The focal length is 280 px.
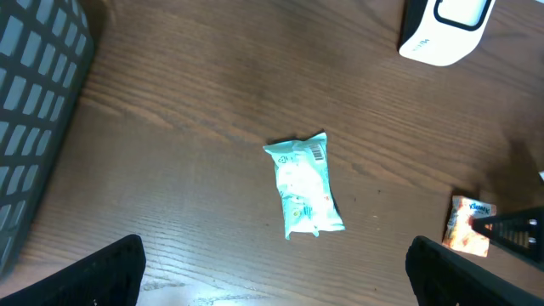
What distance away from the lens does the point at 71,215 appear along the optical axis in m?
0.318

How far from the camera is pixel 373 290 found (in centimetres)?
37.8

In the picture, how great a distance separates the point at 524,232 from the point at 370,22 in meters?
0.335

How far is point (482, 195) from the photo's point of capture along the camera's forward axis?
16.36 inches

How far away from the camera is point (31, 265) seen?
308mm

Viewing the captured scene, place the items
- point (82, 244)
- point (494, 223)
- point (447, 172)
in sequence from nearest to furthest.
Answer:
point (82, 244)
point (494, 223)
point (447, 172)

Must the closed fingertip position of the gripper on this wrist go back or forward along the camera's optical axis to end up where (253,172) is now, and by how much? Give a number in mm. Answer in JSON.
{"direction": "forward", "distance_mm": 262}

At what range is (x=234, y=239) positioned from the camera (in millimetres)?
349

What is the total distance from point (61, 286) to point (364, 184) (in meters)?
0.365

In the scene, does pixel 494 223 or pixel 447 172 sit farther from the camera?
pixel 447 172

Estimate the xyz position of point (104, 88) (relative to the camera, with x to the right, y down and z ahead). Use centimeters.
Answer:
(-20.5, -7.9, 33.1)

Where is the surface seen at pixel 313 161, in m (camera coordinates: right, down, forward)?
(0.047, 0.010, 0.335)

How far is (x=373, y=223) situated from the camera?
0.383 m

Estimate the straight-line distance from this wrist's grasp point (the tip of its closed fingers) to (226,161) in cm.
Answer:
26.5

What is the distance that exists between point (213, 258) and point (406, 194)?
0.917 feet

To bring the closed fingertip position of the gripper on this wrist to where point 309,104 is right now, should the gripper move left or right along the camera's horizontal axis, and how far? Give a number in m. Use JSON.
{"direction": "right", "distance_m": 0.049}

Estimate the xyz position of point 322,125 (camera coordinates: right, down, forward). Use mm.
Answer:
(66, -39, 376)

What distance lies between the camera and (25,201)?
0.935 feet

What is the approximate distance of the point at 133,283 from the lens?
0.095 metres

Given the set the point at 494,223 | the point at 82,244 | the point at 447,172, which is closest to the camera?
the point at 82,244

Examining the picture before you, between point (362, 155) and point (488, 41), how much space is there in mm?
286

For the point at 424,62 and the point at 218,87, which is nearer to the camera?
the point at 218,87

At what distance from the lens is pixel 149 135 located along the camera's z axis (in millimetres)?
337

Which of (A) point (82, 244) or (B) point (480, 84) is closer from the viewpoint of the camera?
(A) point (82, 244)

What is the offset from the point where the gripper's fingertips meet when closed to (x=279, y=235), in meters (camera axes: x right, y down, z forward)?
(0.007, 0.073, 0.264)

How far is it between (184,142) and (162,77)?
8.5 centimetres

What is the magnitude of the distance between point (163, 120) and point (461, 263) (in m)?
0.335
